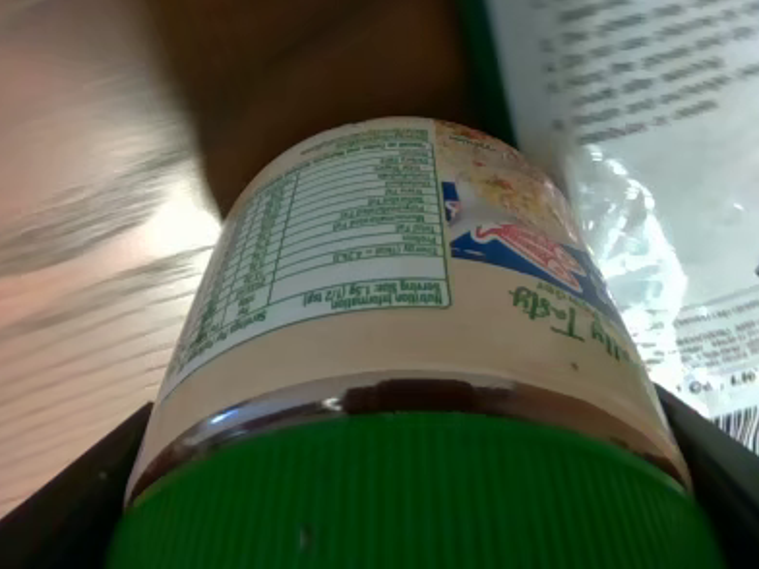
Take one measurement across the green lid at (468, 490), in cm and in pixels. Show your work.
Actual size ≈ 5.1 cm
Edge pixels: (148, 490), (682, 490)
Apparent size = 682 − 148 = 534 px
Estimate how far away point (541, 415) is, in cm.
5.9
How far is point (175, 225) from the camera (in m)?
0.12
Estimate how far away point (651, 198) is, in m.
0.12
